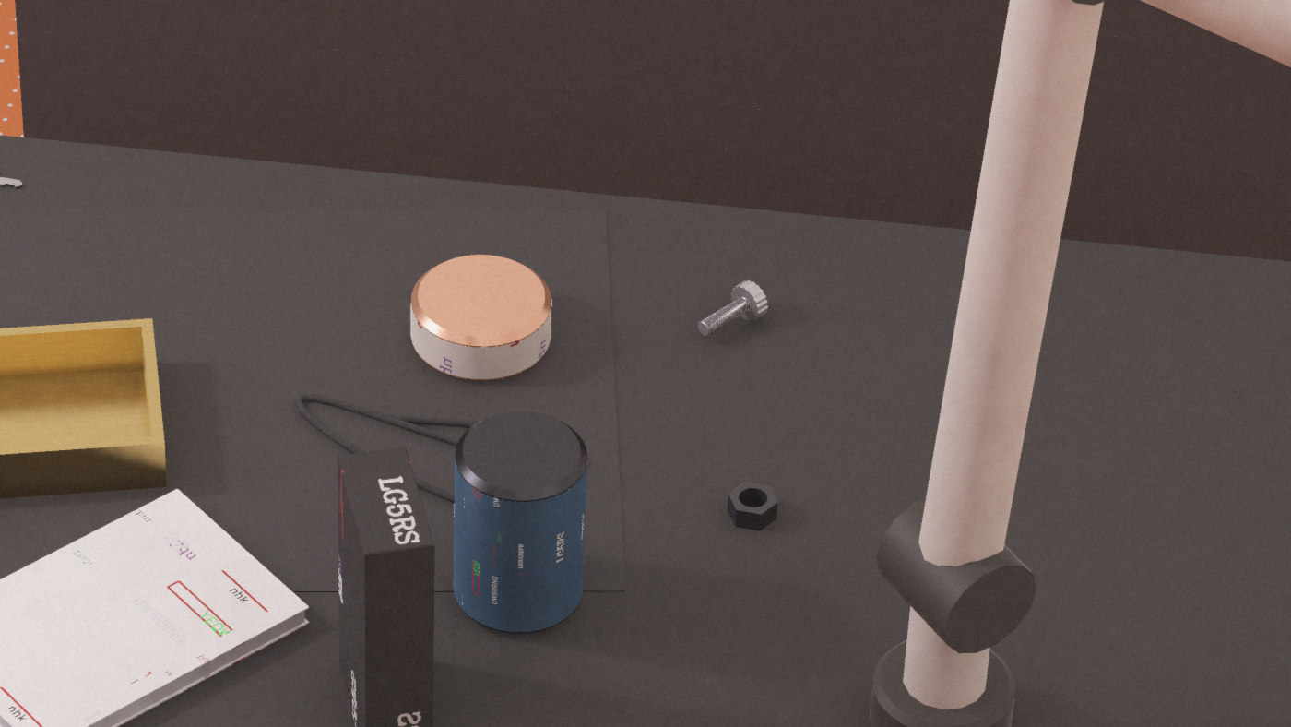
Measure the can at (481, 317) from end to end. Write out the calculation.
Physical size ≈ 8.4 cm
Endpoints: (411, 317), (550, 317)
Size in the image = 550 − 411 = 139 px
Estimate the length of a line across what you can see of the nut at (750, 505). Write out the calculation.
Physical size ≈ 2.9 cm
Endpoints: (728, 502), (777, 510)
Size in the image = √((777 − 728)² + (510 − 502)²) = 50 px
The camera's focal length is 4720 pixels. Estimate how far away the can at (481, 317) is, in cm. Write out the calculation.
Distance from the camera = focal length × physical size ÷ size in the image = 4720 × 8.4 ÷ 139 = 285.2 cm
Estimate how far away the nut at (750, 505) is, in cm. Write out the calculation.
Distance from the camera = focal length × physical size ÷ size in the image = 4720 × 2.9 ÷ 50 = 273.8 cm
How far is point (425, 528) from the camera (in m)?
2.51
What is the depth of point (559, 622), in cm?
267.7
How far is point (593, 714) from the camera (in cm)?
263.1
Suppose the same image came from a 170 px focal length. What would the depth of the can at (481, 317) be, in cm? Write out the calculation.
Distance from the camera = focal length × physical size ÷ size in the image = 170 × 8.4 ÷ 139 = 10.3 cm
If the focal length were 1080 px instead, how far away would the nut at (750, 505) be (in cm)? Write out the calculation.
Distance from the camera = focal length × physical size ÷ size in the image = 1080 × 2.9 ÷ 50 = 62.6 cm
